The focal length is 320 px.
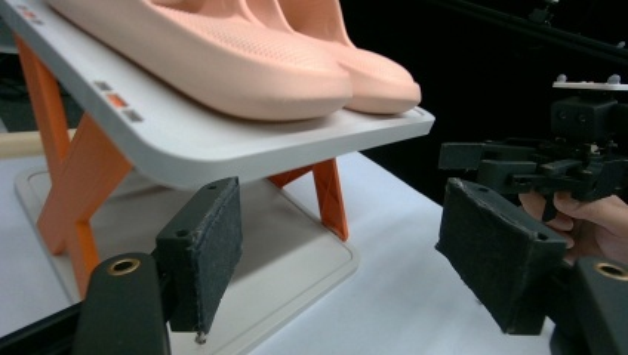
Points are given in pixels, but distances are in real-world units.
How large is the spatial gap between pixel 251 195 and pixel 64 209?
21.1 cm

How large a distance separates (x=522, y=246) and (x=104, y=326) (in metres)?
0.078

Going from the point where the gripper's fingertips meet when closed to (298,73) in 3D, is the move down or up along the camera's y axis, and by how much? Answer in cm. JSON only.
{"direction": "up", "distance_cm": 5.1}

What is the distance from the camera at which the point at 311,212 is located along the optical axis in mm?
391

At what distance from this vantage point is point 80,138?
148mm

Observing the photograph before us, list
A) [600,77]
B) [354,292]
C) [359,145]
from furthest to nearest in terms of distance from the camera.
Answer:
1. [600,77]
2. [354,292]
3. [359,145]

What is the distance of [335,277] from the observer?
0.312 m

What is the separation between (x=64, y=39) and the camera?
0.517 feet

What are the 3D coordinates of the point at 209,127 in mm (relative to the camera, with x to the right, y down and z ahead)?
(-43, -20, 131)

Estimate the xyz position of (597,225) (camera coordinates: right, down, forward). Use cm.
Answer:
(24.2, 4.1, 27.2)

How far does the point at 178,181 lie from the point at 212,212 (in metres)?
0.038

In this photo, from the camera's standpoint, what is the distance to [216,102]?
0.138m

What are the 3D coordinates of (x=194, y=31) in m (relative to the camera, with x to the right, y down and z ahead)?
(-0.051, -0.063, 0.137)

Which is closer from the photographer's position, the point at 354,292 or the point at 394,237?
the point at 354,292

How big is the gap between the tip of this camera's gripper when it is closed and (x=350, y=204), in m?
0.351

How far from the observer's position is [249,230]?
0.332m

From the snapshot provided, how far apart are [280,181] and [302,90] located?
0.924 ft

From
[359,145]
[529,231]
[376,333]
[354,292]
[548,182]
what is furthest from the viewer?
[354,292]

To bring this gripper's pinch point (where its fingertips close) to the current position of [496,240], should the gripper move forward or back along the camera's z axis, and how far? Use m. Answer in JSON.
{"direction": "back", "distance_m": 0.040}

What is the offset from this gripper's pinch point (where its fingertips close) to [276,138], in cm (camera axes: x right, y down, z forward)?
(-2.6, -2.4, 2.3)

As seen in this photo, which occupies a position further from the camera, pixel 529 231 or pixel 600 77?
pixel 600 77

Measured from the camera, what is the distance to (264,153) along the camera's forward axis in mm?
123

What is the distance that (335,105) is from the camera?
15.1 cm

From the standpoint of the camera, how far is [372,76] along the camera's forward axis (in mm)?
199

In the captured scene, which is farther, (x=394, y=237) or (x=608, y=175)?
(x=394, y=237)

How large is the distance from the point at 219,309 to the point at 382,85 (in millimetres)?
202

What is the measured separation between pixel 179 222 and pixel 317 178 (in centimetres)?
30.1
